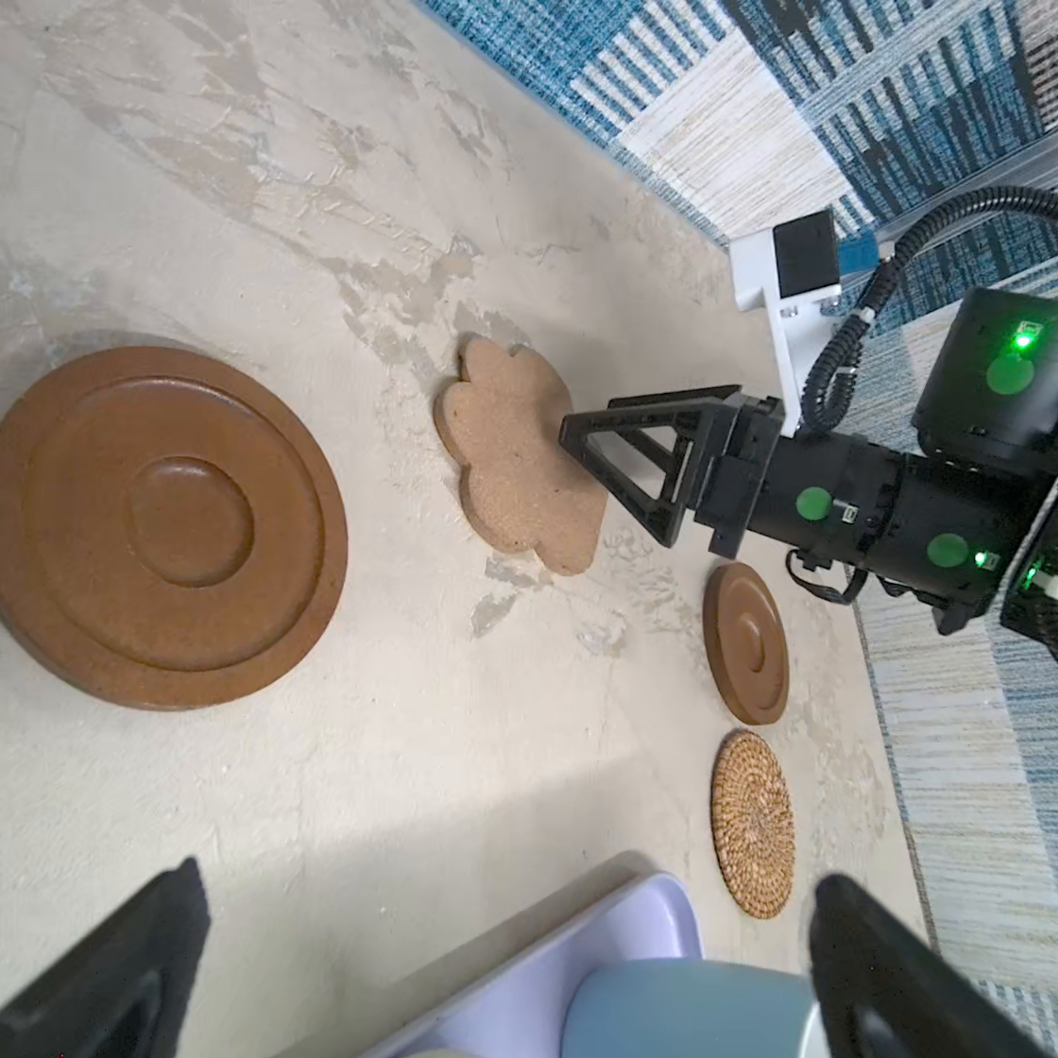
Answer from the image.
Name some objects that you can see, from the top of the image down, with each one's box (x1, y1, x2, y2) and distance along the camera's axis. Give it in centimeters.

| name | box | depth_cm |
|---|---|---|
| flower-shaped cork coaster | [435, 337, 607, 574] | 32.2 |
| brown wooden round coaster | [704, 562, 790, 725] | 46.2 |
| woven round coaster | [711, 730, 796, 919] | 41.7 |

